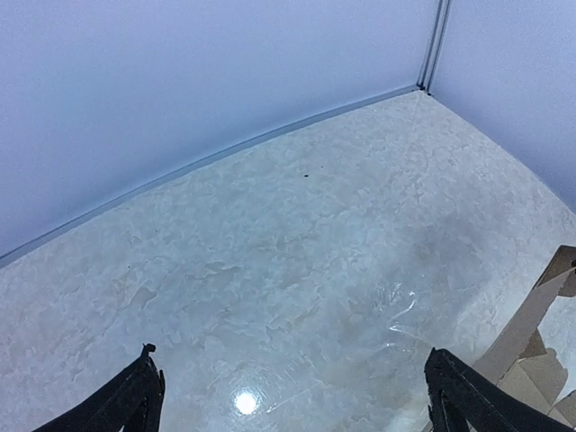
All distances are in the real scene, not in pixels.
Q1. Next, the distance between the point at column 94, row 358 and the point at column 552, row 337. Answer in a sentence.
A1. The distance of the point at column 94, row 358 from the point at column 552, row 337 is about 65.5cm.

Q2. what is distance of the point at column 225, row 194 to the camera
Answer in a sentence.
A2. In camera coordinates, the point at column 225, row 194 has a depth of 51.3cm.

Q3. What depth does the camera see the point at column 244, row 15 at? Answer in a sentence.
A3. The camera sees the point at column 244, row 15 at a depth of 43.4cm.

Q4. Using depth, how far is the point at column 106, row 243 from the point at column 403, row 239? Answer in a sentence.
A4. Measured point to point, the point at column 106, row 243 and the point at column 403, row 239 are 46.4cm apart.

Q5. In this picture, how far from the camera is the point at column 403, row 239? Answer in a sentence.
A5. Seen from the camera, the point at column 403, row 239 lies at a depth of 45.8cm.

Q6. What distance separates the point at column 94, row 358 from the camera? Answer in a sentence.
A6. From where the picture was taken, the point at column 94, row 358 is about 33.6cm away.

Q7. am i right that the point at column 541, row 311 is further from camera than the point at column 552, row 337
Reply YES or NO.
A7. NO

